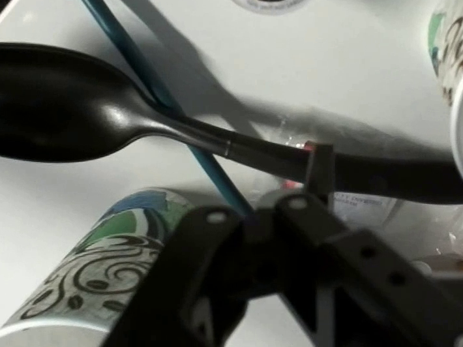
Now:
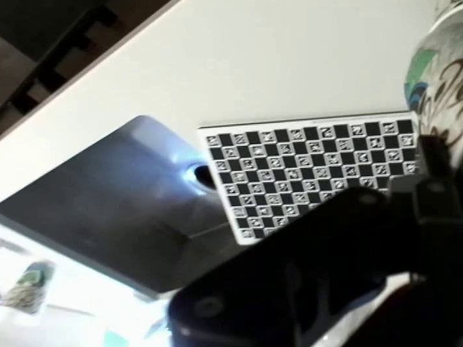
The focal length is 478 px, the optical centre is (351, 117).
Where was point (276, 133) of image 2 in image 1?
out of view
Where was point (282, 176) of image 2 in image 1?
out of view
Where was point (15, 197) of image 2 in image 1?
out of view
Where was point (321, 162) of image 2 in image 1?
out of view
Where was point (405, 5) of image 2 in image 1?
hidden
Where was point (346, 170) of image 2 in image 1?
out of view
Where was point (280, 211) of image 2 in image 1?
out of view
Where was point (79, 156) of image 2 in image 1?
out of view
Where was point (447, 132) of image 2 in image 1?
moved
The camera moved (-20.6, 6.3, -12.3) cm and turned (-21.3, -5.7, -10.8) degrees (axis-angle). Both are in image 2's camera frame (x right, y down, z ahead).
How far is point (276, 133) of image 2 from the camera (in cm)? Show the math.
In image 1: out of view, so can't triangulate
Depth ≈ 61.7 cm
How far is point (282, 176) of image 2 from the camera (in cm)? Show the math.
In image 1: out of view, so can't triangulate
Depth ≈ 65.1 cm
